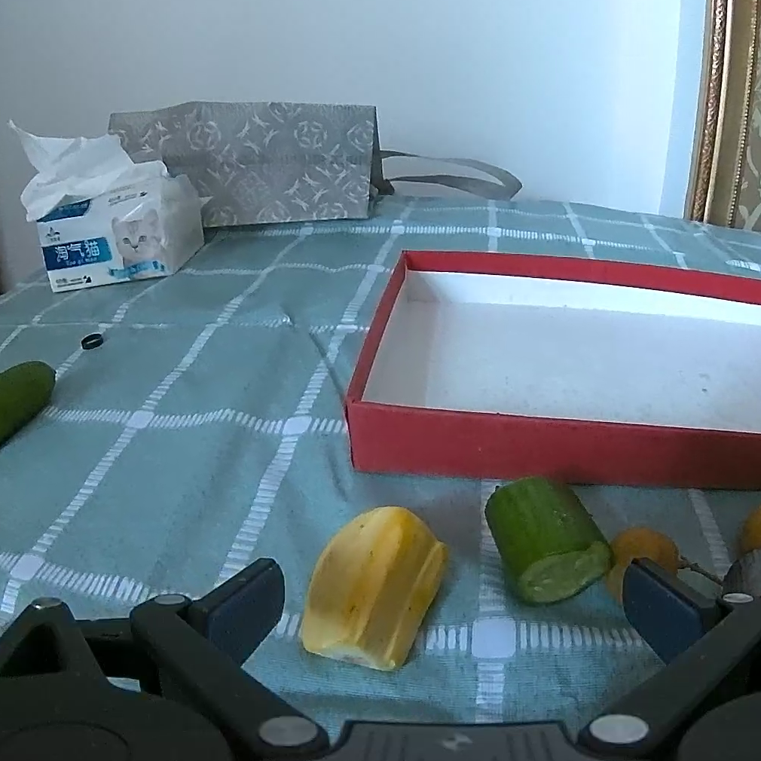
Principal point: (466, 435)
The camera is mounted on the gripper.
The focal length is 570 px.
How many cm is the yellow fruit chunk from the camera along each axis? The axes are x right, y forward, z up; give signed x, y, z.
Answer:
-2.2, 15.1, -4.4
